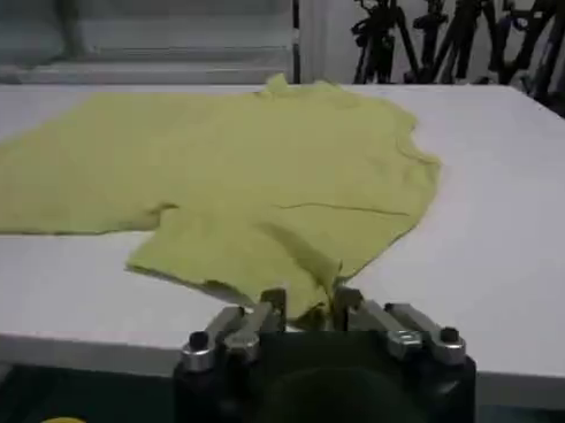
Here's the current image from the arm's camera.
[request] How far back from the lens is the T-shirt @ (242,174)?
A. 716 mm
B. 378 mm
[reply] B
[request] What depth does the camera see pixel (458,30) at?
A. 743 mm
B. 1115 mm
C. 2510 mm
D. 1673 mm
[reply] B
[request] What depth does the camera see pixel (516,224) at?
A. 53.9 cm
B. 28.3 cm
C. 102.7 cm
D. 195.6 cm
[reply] B
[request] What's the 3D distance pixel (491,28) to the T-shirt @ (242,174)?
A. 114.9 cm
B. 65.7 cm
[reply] A
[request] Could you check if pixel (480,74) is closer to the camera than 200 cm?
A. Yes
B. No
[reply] A
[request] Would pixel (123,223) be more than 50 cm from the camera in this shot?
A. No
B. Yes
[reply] A
